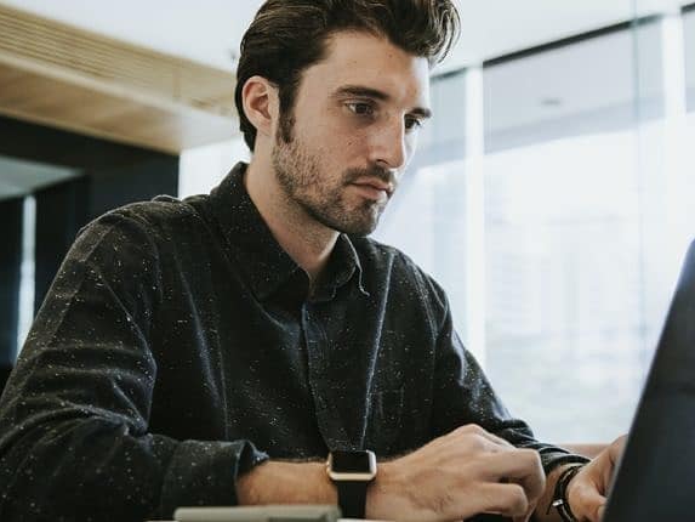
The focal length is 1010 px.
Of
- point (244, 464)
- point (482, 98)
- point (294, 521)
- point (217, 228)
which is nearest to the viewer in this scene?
point (294, 521)

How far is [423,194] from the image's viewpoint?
20.1 ft

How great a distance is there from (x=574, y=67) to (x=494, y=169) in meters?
0.73

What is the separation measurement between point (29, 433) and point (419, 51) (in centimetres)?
80

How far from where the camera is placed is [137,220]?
133 cm

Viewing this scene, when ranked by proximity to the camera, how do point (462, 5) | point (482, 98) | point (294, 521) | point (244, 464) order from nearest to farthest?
1. point (294, 521)
2. point (244, 464)
3. point (462, 5)
4. point (482, 98)

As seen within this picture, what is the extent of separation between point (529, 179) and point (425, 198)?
0.71 meters

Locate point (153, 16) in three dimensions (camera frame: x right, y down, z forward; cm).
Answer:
(-103, -129, 531)

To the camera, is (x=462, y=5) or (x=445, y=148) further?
(x=445, y=148)

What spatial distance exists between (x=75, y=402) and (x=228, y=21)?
4.60m

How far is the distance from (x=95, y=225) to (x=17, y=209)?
4.49m

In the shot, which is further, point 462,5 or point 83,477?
point 462,5

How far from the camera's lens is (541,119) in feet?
19.1

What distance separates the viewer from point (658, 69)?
503 cm

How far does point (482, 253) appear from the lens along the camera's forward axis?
5.83 m

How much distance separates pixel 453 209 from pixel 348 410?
4.63 m

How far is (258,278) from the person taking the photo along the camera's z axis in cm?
141

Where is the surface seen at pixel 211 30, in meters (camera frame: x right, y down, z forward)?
(-0.75, -1.26, 5.53)

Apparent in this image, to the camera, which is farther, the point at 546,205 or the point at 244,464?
the point at 546,205

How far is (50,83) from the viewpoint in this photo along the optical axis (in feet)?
16.4

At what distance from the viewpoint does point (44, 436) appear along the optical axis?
39.4 inches

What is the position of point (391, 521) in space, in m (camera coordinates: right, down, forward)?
(0.04, 0.24, 0.93)

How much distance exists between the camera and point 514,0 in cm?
502
